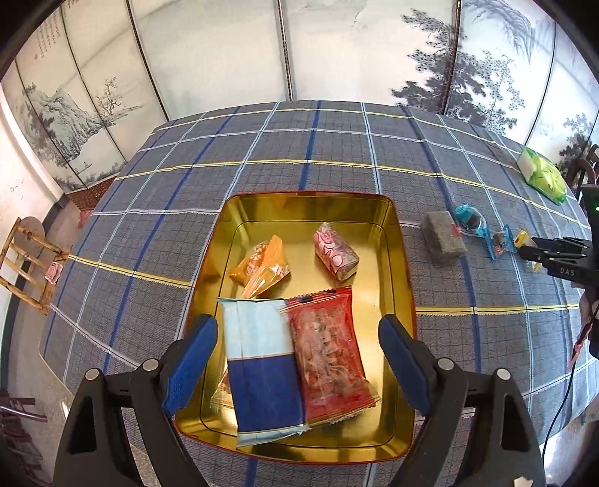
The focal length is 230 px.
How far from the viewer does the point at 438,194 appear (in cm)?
28.1

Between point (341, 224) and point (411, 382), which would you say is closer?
point (411, 382)

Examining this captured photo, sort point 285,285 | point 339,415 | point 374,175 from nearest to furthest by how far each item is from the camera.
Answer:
point 339,415 < point 285,285 < point 374,175

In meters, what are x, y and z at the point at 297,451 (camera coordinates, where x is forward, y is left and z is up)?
(0.143, 0.000, -0.167)

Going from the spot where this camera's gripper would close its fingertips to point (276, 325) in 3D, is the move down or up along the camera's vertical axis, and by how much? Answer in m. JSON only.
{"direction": "down", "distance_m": 0.021}

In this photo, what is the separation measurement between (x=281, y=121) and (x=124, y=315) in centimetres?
44.4

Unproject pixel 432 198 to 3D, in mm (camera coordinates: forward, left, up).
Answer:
(279, -190, 80)

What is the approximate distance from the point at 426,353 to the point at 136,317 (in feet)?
0.948

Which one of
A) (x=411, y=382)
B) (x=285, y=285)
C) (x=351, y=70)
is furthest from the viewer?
(x=351, y=70)

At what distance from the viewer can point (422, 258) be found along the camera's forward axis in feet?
0.761

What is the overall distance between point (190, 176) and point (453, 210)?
0.415 m

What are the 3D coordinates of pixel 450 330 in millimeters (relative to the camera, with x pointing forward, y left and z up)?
(187, -154, -76)

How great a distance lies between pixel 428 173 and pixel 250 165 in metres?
0.285

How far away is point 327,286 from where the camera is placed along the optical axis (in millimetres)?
226

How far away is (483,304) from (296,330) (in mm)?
210

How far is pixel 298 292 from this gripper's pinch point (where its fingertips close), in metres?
0.095

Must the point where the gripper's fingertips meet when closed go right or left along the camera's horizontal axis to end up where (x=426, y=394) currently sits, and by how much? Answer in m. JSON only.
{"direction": "right", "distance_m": 0.043}

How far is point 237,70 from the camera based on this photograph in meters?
0.536

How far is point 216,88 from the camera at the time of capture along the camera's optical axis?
590mm

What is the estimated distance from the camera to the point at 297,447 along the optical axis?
0.146 m

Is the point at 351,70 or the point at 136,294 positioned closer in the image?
the point at 136,294

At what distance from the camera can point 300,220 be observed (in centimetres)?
26.7

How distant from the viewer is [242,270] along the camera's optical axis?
224 mm

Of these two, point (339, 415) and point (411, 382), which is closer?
point (411, 382)

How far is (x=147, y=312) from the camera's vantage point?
223 mm

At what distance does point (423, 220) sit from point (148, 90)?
98.1 centimetres

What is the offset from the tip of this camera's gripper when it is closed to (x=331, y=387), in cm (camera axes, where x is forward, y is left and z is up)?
(1.5, -2.5, -6.1)
